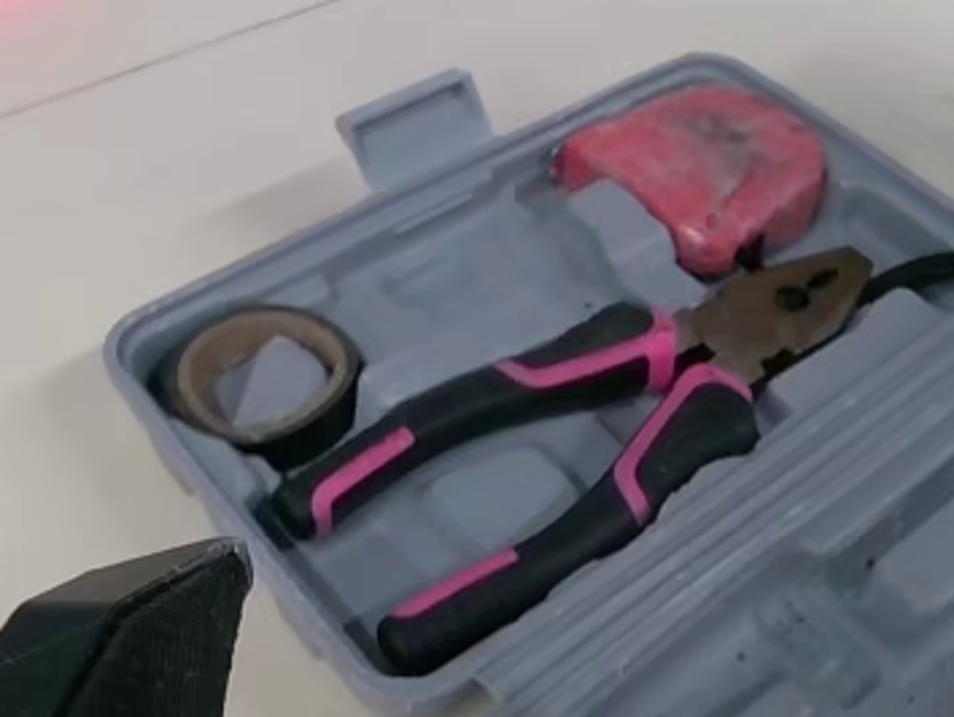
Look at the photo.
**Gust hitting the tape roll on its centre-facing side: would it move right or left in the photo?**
Left.

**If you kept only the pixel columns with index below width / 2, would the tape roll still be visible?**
Yes.

